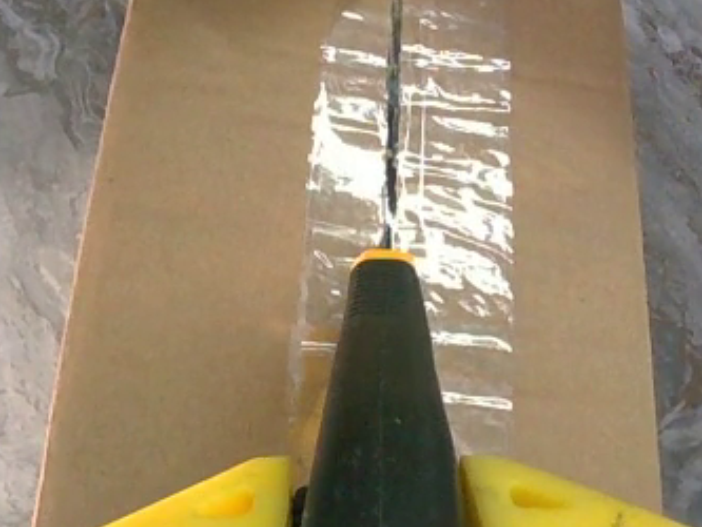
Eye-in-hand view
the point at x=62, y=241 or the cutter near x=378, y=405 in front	cutter near x=378, y=405
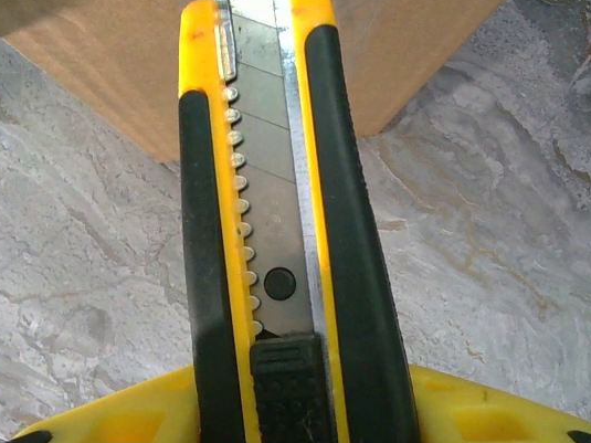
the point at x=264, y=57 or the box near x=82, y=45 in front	point at x=264, y=57
